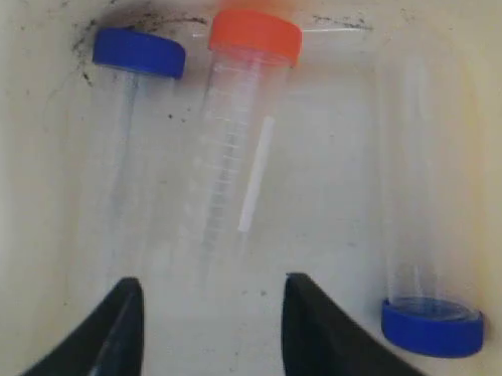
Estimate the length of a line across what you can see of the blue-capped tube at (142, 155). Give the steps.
True span: about 3.8 cm
Endpoints: (89, 153), (176, 157)
Span in pixels = sqrt((176 - 89)^2 + (157 - 153)^2) = 87 px
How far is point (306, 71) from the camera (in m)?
0.203
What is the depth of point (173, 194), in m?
0.211
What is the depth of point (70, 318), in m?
0.216
